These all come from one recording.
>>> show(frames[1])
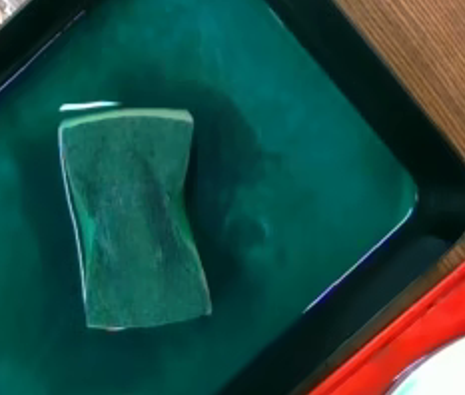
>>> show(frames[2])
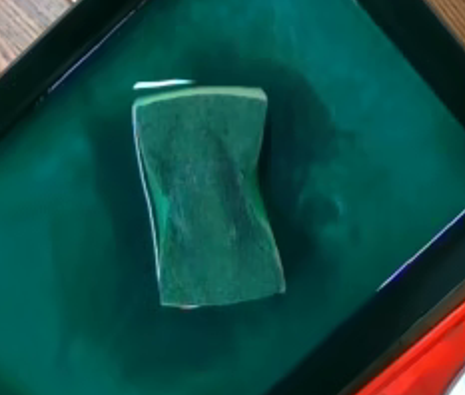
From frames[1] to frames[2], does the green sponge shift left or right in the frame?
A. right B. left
A
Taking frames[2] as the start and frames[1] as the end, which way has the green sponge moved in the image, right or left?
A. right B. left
B
